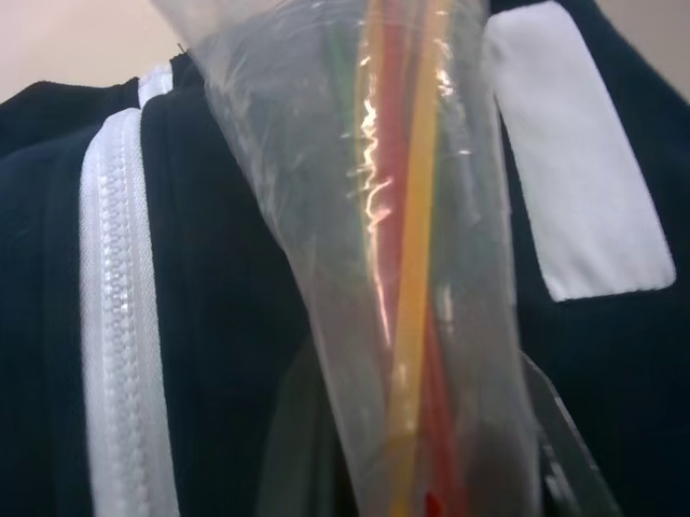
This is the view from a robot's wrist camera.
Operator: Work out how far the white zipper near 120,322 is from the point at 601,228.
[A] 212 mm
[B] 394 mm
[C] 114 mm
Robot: C
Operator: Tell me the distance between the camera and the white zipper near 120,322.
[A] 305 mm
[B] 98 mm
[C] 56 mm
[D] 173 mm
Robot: B
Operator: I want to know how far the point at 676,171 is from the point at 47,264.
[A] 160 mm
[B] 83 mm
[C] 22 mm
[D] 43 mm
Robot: A
